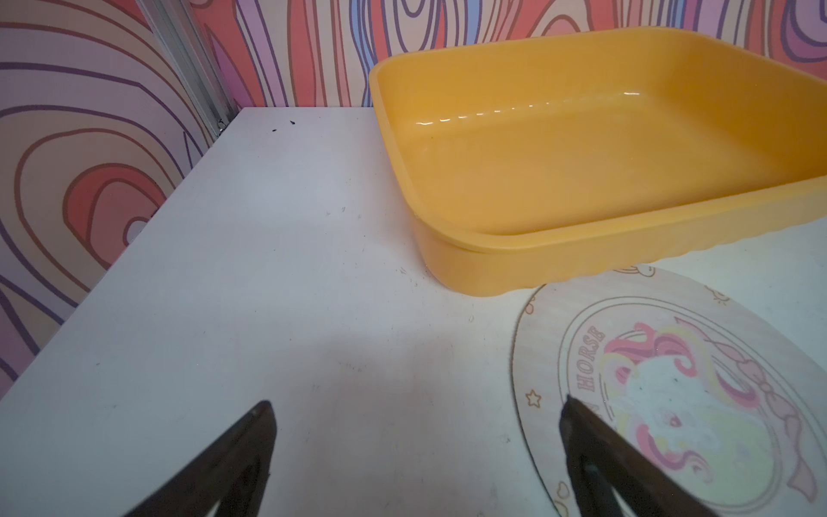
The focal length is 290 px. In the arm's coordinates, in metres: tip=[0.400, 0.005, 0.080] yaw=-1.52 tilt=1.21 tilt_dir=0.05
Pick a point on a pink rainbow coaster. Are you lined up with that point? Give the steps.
Pink rainbow coaster: pixel (682, 369)
Spot straight below the gripper: (413, 459)
Gap right in the image ≈ 0.154 m
Gap up in the image ≈ 0.040 m
Image right, in the arm's axes = (cos(yaw), sin(yaw)) = (cos(-1.52), sin(-1.52)) = (0.051, -0.999)
Image up, in the arm's axes = (-sin(yaw), cos(yaw)) = (0.999, 0.051)
Move = gap right * image right + gap up * image up = 0.154 * (0.051, -0.999) + 0.040 * (0.999, 0.051) = (0.048, -0.152) m
Goal = tip + move = (0.400, 0.005) + (0.048, -0.152) = (0.448, -0.147) m
Length of the move = sqrt(0.048^2 + (-0.152)^2) = 0.159 m
Lined up (within 0.02 m)? 0.159 >= 0.02, so no
